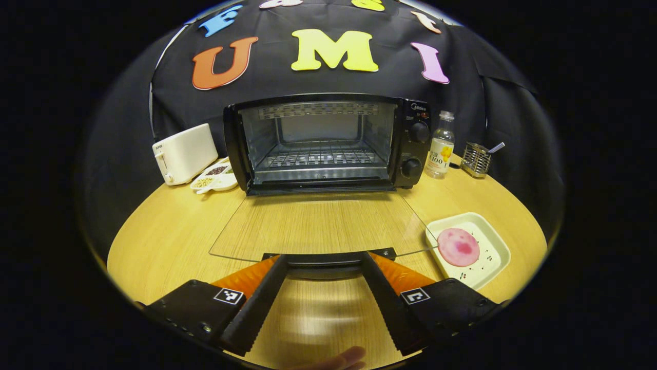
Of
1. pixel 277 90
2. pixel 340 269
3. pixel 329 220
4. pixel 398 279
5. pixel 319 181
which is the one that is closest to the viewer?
pixel 398 279

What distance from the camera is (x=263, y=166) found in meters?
0.294

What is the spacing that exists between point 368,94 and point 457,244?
276 millimetres

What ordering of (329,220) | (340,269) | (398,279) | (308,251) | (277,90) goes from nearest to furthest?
1. (398,279)
2. (340,269)
3. (308,251)
4. (329,220)
5. (277,90)

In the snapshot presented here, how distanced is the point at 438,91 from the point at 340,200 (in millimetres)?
716

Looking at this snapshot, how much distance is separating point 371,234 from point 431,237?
0.296ft

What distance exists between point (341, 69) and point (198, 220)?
66.3 centimetres

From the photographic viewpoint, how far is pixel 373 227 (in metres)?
0.222

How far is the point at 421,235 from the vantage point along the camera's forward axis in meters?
0.200

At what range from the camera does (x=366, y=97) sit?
195 millimetres

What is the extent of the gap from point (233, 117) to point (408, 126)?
264 mm

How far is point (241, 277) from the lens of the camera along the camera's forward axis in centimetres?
9.2

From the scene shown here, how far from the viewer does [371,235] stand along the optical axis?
0.688 ft

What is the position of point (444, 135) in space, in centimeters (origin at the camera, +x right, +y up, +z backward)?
(26.6, 13.5, -28.0)

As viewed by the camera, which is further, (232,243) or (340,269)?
(232,243)

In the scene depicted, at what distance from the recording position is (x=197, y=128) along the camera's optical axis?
351 millimetres

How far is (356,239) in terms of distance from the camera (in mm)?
204

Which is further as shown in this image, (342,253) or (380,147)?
(380,147)

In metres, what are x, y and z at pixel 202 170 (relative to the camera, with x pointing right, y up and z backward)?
(-0.373, 0.062, -0.388)

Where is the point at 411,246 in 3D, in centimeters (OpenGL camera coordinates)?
(11.4, -8.8, -18.4)

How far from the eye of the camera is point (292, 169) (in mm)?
295

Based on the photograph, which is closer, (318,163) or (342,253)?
(342,253)

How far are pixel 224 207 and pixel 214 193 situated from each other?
0.074m
